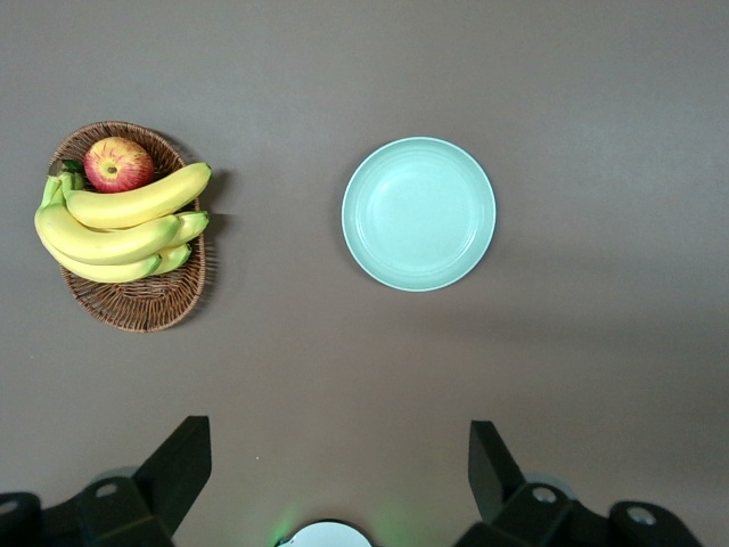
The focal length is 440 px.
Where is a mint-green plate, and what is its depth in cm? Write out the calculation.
Position in the image: (418, 207)
Edge pixels: (418, 137), (418, 291)
Apparent size = 291 - 137 = 154 px
True size ~ 20.1 cm
Depth = focal length * true size / apparent size = 440 * 20.1 / 154 = 57.4 cm
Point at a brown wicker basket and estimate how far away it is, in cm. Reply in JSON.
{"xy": [150, 304], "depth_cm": 62.8}
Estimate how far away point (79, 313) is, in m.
0.647
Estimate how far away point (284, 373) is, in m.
0.656
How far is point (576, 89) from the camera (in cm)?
56.0
